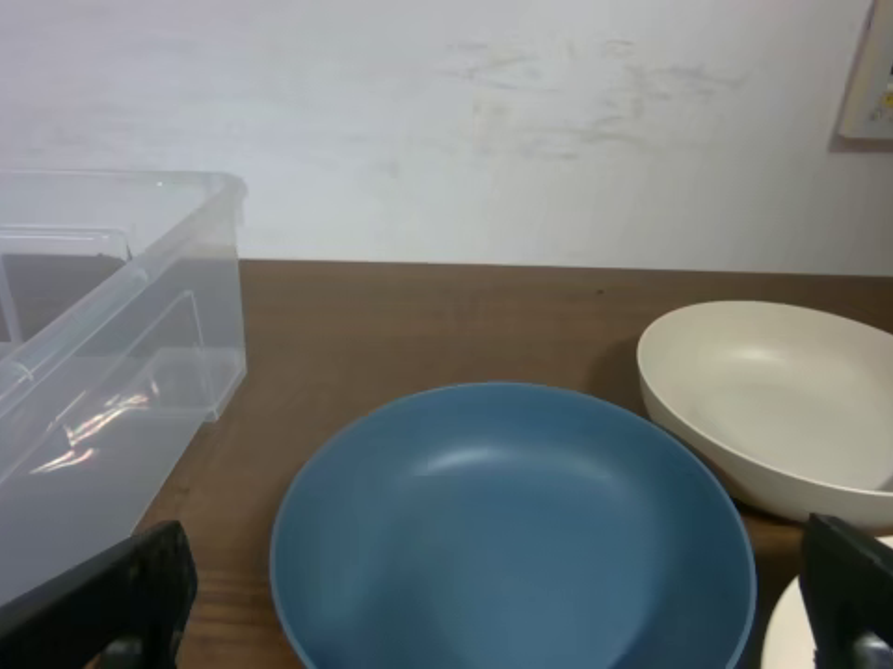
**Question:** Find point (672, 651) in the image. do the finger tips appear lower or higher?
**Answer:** higher

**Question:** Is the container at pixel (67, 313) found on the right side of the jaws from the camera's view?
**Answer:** no

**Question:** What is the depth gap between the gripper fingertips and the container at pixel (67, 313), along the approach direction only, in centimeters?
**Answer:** 14.2 cm

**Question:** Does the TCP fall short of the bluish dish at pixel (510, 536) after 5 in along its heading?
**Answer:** yes

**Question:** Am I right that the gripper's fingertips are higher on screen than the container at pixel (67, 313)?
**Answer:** no

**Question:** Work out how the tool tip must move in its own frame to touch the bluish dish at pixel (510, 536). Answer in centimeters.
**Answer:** 1.4 cm to the right, 15.6 cm down, 17.0 cm forward

